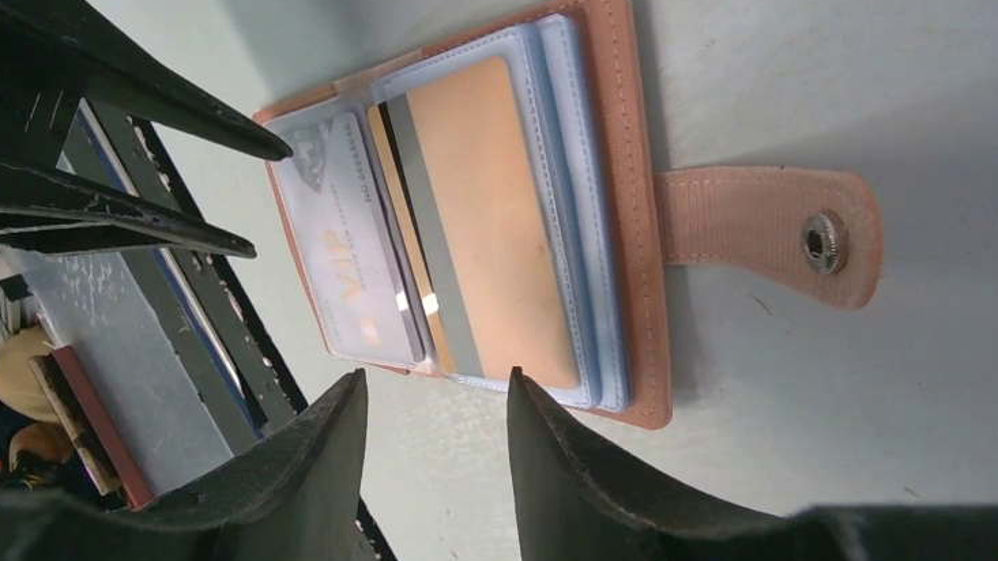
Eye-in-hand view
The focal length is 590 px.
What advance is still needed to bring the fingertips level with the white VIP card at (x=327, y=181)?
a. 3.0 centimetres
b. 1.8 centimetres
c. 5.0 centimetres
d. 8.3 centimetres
d. 8.3 centimetres

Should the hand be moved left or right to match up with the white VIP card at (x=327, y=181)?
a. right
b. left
b. left

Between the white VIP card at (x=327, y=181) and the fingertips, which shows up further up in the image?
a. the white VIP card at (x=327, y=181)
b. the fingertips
a. the white VIP card at (x=327, y=181)

